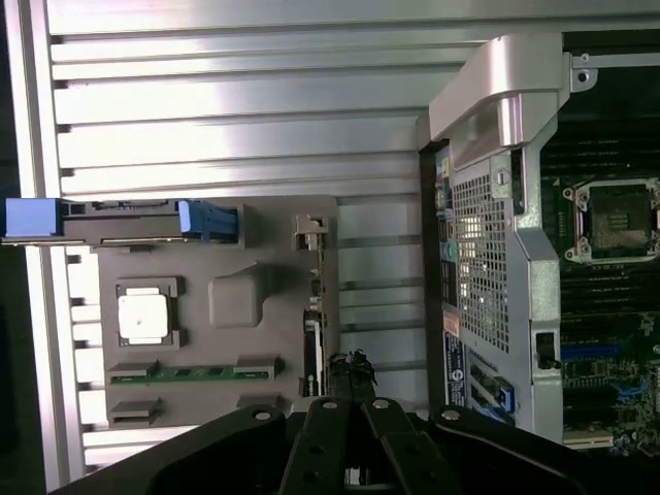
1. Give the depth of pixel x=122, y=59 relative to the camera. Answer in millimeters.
368 mm
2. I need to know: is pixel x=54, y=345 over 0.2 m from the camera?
yes
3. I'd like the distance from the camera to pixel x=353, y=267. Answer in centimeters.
38.0 cm
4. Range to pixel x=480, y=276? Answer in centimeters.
27.9 cm
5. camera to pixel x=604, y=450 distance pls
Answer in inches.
14.6 in
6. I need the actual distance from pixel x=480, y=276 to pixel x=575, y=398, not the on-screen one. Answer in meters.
0.194 m
